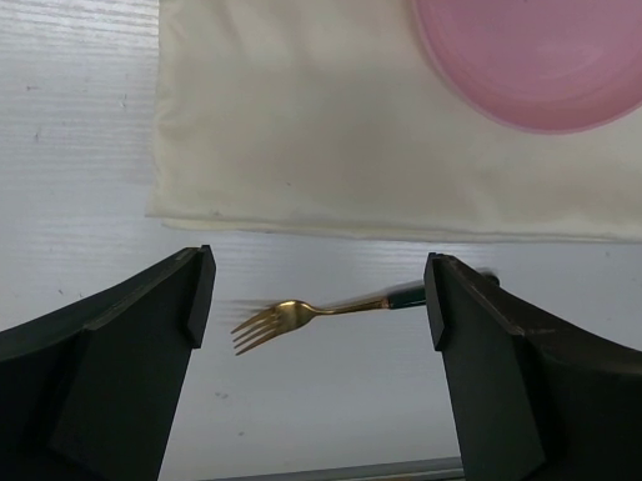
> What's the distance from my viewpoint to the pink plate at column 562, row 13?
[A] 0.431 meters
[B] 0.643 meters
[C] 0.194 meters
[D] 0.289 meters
D
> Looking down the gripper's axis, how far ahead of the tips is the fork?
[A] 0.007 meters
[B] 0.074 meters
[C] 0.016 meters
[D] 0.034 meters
B
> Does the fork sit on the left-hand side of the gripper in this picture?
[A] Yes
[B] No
A
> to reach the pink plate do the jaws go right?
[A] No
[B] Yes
B
